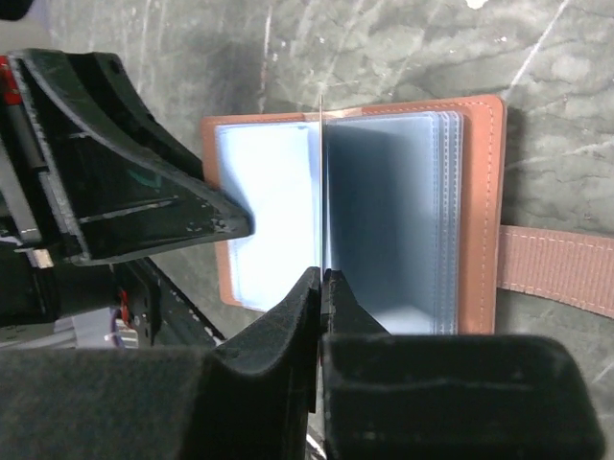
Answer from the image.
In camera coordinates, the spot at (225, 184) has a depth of 219 mm.
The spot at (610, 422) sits 118 mm from the camera.
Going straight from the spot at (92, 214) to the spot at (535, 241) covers 197 mm.
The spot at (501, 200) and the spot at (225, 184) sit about 137 mm from each other.
